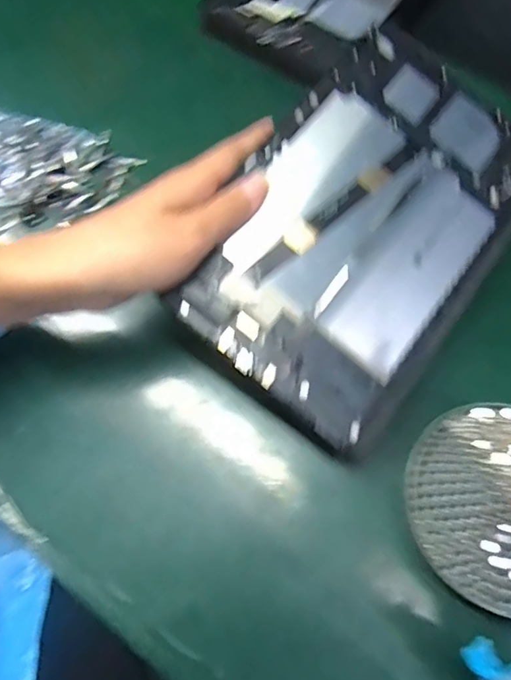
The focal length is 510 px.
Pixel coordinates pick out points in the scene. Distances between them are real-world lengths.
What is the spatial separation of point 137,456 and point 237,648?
11.9 centimetres

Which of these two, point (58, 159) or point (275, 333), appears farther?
point (58, 159)

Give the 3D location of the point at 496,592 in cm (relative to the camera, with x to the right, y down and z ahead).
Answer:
(13.4, 13.9, 29.4)

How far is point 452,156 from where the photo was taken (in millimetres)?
317

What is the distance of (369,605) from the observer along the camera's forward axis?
301 mm

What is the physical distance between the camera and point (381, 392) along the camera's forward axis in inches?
11.47

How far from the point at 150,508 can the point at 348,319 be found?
164 millimetres

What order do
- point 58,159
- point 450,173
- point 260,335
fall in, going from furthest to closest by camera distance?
point 58,159
point 450,173
point 260,335

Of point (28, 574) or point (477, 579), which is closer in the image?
point (477, 579)

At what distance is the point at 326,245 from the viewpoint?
295mm

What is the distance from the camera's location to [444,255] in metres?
0.309

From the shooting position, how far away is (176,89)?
444 mm

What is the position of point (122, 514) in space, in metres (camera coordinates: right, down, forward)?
(-0.079, 0.103, 0.315)

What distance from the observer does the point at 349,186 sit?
1.009ft

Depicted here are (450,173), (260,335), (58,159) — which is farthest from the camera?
(58,159)

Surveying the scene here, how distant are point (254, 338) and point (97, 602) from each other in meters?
0.175

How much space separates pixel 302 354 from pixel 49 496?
0.179 m

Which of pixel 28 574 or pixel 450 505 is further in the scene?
pixel 28 574

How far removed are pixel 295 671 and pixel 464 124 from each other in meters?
0.342

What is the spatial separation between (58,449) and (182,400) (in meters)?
0.083

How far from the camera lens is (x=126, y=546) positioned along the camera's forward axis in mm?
310

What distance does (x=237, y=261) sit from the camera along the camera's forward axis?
0.292 metres

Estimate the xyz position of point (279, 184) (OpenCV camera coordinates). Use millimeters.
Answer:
(15, -95, 302)
